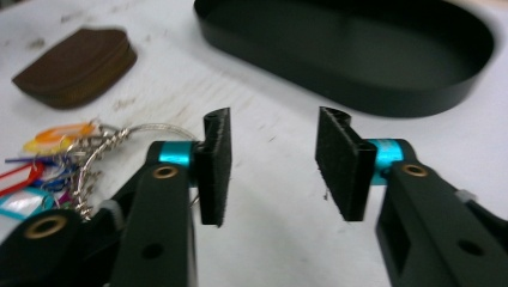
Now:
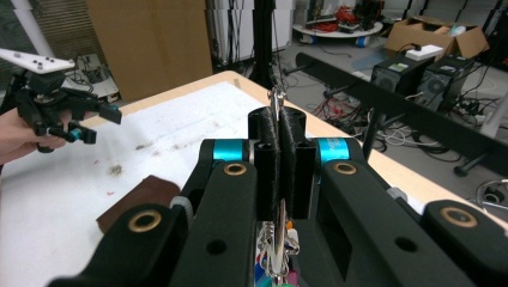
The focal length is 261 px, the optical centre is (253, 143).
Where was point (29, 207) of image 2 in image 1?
out of view
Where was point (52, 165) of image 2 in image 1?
out of view
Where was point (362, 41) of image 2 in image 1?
out of view
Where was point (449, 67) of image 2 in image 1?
out of view
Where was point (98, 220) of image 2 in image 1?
[14, 78]
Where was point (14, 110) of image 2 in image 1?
out of view
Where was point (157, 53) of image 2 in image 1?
out of view
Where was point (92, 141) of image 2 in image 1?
out of view
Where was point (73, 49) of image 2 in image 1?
out of view
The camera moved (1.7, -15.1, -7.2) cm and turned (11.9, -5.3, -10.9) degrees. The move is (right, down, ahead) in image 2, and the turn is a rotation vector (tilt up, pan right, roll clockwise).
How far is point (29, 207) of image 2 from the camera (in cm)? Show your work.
Match in image 1: out of view, so can't triangulate
Depth by eye: about 40.5 cm
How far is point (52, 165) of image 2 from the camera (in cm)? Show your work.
Match in image 1: out of view, so can't triangulate
Depth by eye: about 47.7 cm
